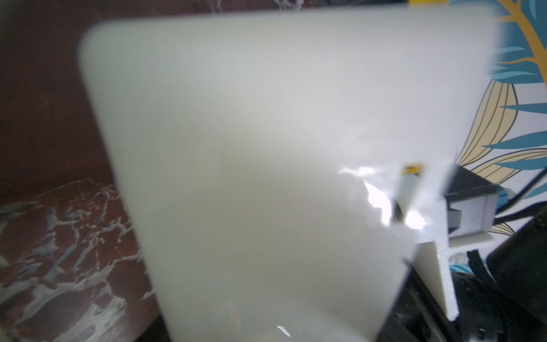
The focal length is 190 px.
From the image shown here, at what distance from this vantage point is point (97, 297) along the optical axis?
11.6 centimetres

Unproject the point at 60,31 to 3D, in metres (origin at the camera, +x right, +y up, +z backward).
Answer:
(-0.111, 0.068, -0.100)

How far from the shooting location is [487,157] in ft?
1.33

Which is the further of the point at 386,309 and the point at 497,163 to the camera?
the point at 497,163

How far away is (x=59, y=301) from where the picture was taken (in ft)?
0.34

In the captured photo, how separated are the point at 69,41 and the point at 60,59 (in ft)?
0.04

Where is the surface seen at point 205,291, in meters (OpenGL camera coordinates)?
(-0.022, -0.037, -0.062)

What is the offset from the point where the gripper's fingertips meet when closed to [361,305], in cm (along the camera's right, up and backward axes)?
(3.1, 0.6, 2.8)

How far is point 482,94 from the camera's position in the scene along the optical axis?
387 mm

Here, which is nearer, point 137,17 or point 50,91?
point 50,91

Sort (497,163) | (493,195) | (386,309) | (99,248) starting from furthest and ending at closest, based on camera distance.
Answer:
(497,163), (99,248), (493,195), (386,309)

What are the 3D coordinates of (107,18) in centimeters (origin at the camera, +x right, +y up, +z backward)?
(-9.9, 8.6, -11.5)

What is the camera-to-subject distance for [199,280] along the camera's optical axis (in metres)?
0.06

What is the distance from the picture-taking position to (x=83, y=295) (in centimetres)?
11.1

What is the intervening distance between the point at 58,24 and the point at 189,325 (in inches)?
5.90

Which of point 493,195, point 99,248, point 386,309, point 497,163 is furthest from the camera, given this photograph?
point 497,163

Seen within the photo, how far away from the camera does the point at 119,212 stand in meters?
0.12

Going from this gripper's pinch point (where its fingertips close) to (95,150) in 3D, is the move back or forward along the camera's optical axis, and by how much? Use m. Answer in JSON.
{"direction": "forward", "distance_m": 0.018}

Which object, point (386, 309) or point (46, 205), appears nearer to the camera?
point (386, 309)

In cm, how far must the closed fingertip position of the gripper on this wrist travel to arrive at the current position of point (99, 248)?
10.8

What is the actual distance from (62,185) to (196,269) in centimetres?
10.0

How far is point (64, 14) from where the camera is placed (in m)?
0.10

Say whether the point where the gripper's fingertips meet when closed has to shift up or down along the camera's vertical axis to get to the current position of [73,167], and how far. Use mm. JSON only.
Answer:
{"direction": "up", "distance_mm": 52}

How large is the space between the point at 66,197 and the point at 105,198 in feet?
0.06

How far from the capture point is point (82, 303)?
11.1cm

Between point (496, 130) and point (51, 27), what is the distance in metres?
0.64
